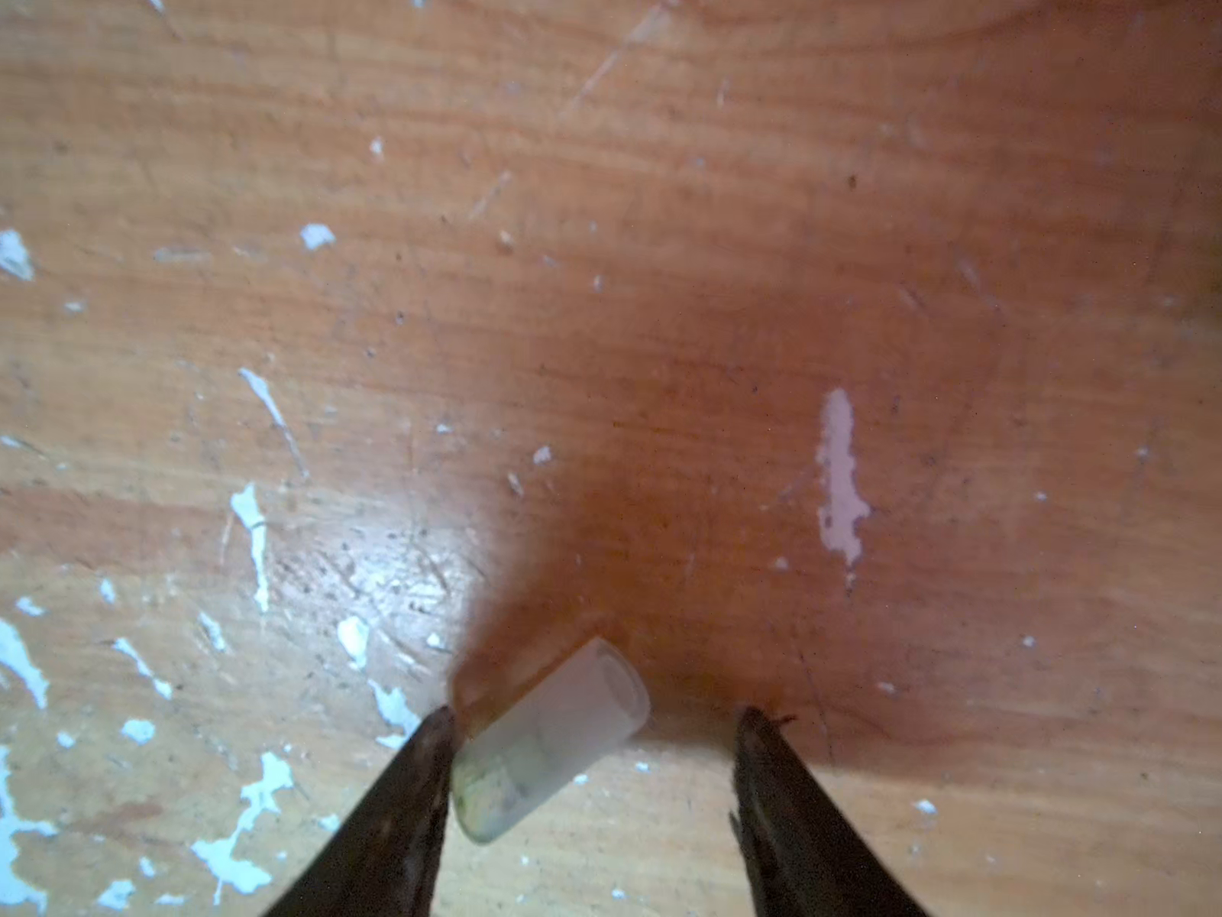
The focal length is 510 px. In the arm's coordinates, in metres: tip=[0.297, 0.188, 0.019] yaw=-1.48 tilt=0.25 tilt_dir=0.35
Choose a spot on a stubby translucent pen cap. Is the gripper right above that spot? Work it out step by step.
Stubby translucent pen cap: at (512, 753)
Spot straight below the gripper: (588, 737)
Offset right in the image ≈ -0.013 m
Offset up in the image ≈ 0.001 m
Image right, in the arm's axes = (cos(yaw), sin(yaw)) = (cos(-1.48), sin(-1.48)) = (0.091, -0.996)
Image up, in the arm's axes = (-sin(yaw), cos(yaw)) = (0.996, 0.091)
Move = offset right × image right + offset up × image up = -0.013 × (0.091, -0.996) + 0.001 × (0.996, 0.091) = (0.000, 0.013) m
Target = tip + move = (0.297, 0.188) + (0.000, 0.013) = (0.297, 0.201) m
Length of the move = √(0.000² + 0.013²) = 0.013 m
Lined up (within 0.02 m)? 0.013 < 0.02, so yes
